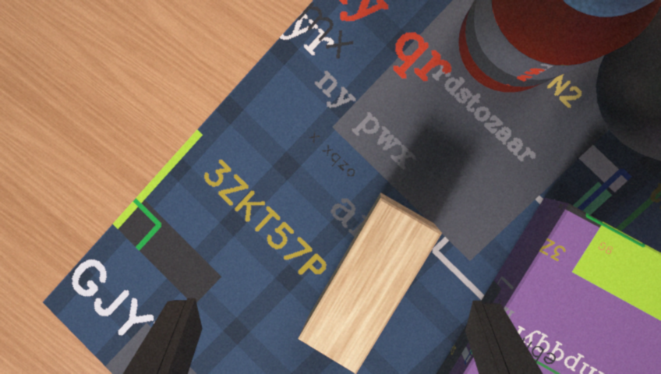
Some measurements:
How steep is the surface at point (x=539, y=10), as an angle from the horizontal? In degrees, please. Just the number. 64
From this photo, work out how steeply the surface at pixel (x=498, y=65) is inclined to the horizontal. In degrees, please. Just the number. 90
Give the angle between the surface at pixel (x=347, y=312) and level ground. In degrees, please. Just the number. 0
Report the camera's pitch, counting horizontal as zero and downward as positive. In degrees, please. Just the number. 83
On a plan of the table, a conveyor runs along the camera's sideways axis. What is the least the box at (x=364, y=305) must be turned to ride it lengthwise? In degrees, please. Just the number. 60
